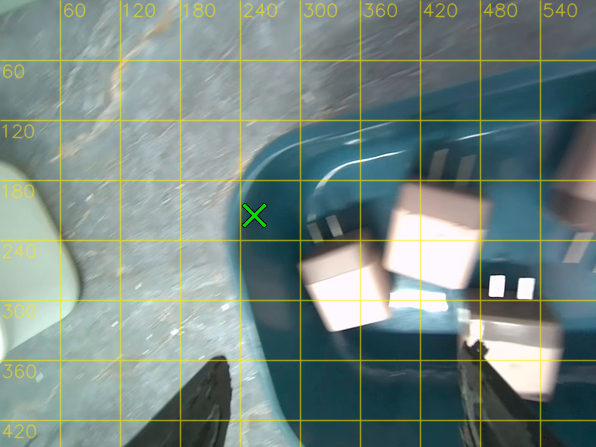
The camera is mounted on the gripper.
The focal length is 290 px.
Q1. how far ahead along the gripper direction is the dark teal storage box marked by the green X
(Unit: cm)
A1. 6.6 cm forward.

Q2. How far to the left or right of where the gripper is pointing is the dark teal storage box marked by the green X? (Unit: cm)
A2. 4.4 cm left, more or less.

